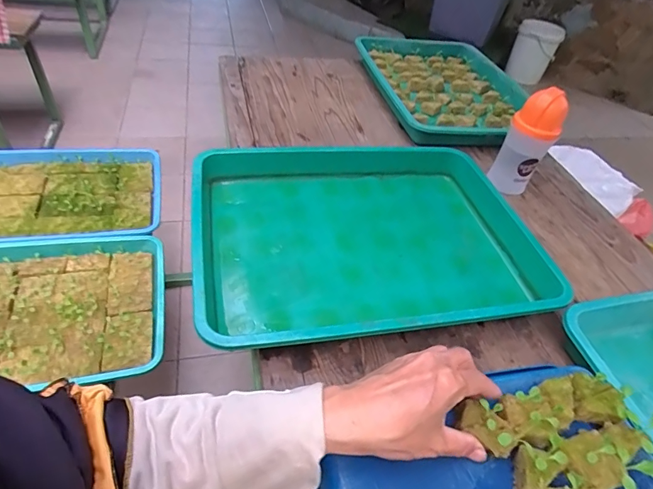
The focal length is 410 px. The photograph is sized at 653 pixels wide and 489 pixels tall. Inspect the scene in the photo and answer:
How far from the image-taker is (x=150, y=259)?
83.1 cm

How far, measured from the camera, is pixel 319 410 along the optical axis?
27.9cm

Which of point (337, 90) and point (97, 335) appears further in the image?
point (337, 90)

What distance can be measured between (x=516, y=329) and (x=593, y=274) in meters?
0.176

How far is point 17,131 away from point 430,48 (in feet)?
6.418

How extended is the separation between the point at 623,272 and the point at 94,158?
1110 millimetres

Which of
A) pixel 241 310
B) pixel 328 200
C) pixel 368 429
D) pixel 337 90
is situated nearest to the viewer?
pixel 368 429

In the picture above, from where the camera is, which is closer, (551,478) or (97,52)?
(551,478)

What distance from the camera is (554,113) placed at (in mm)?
566

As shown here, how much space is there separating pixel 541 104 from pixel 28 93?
2508 mm

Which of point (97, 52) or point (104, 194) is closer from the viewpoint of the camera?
point (104, 194)

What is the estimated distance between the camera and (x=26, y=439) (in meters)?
0.234

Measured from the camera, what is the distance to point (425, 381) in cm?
29.4

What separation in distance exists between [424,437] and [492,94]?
2.593ft

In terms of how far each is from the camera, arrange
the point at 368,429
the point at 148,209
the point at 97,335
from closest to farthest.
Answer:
the point at 368,429 < the point at 97,335 < the point at 148,209

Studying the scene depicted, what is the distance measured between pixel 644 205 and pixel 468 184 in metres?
0.858

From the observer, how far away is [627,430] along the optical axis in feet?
1.082

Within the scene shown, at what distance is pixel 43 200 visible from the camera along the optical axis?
0.900 meters

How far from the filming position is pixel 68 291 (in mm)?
743

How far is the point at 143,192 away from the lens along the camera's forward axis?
95.6cm

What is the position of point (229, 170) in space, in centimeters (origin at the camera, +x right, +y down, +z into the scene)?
(-13.6, -10.3, 57.4)

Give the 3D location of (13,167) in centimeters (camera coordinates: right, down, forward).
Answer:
(-73.0, -18.0, 95.8)

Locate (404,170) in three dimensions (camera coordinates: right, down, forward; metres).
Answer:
(0.122, -0.116, 0.644)
